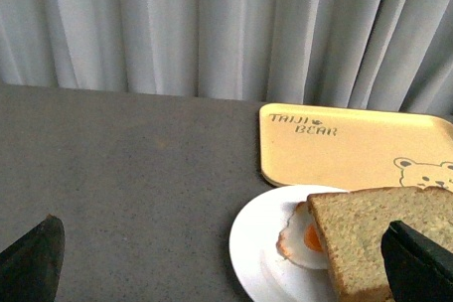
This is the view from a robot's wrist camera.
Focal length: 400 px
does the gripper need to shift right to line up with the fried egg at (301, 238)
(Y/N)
Y
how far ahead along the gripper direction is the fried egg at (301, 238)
22.2 centimetres
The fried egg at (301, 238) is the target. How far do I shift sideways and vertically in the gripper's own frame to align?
right: 10.9 centimetres, down: 20.9 centimetres
